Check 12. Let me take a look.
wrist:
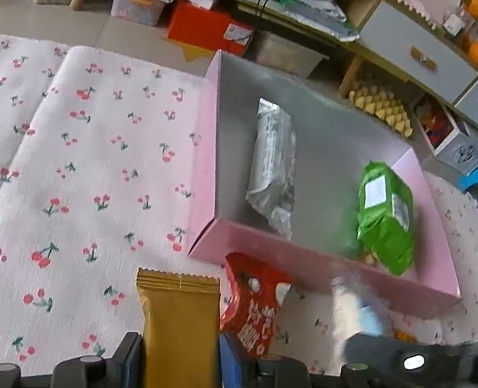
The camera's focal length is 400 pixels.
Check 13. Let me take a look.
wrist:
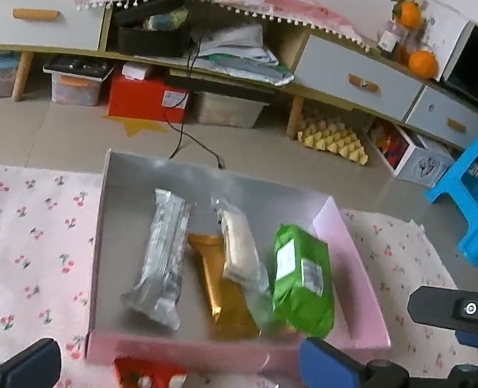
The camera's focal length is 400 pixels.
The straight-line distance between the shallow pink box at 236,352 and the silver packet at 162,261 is 9.1cm.
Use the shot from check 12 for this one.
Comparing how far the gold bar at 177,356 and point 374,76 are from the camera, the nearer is the gold bar at 177,356.
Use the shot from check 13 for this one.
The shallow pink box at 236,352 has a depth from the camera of 25.1cm.
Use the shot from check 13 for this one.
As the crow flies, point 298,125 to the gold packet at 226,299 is 108.8cm.
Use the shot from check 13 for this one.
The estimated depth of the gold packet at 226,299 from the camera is 30.6cm.
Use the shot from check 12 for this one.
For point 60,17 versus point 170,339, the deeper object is point 60,17.
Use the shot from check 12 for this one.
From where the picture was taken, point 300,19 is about 98.7cm away.
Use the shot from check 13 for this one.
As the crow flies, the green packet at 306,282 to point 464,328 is 17.3cm.
